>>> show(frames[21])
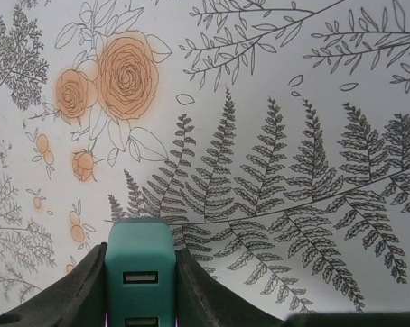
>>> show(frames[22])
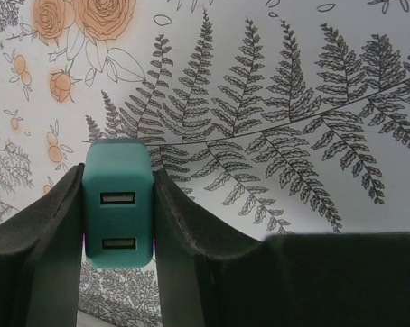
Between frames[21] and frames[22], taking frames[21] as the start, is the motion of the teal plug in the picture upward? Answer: yes
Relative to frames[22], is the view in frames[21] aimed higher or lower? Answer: higher
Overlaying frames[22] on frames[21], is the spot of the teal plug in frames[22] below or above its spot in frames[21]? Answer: above
